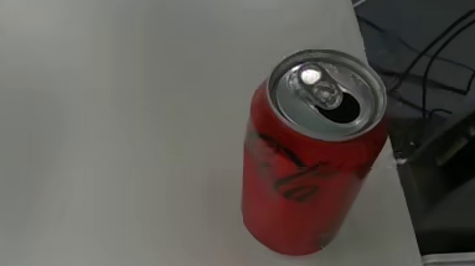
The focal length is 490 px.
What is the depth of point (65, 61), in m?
0.40
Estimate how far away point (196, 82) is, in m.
0.39
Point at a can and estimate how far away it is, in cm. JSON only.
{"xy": [309, 141], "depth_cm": 21.1}
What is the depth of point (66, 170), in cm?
34.3
